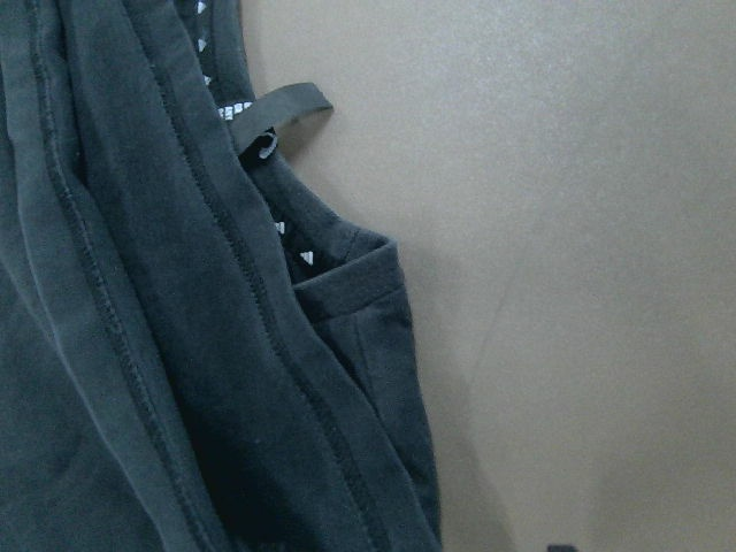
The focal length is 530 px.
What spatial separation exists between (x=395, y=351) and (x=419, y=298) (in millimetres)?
23

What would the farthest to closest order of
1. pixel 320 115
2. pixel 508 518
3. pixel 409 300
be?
pixel 320 115, pixel 409 300, pixel 508 518

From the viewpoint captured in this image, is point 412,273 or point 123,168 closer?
point 412,273

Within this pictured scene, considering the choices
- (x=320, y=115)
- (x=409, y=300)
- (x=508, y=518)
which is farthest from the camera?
(x=320, y=115)

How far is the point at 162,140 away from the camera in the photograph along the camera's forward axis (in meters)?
0.216

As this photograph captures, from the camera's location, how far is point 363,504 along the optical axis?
16.3 cm

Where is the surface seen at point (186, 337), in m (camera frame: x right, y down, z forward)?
(-0.066, 0.023, 0.192)

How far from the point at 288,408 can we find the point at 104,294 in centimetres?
8.1

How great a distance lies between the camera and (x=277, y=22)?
22.9 cm

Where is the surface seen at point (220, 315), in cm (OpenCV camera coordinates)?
(-5.3, 1.5, 19.0)

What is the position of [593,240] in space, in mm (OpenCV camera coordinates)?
(73, -11, 172)

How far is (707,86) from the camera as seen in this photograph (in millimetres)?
172

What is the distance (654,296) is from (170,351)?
164mm

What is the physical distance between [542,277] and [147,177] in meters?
0.156

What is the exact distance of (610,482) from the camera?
15.6cm

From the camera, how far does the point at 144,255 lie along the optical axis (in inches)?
8.08

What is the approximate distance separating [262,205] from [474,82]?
0.296ft

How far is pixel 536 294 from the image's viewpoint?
173 millimetres

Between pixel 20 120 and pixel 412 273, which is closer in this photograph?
pixel 412 273

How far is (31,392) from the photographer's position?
0.692ft

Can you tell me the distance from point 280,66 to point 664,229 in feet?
0.525

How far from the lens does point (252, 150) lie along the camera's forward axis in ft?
0.681
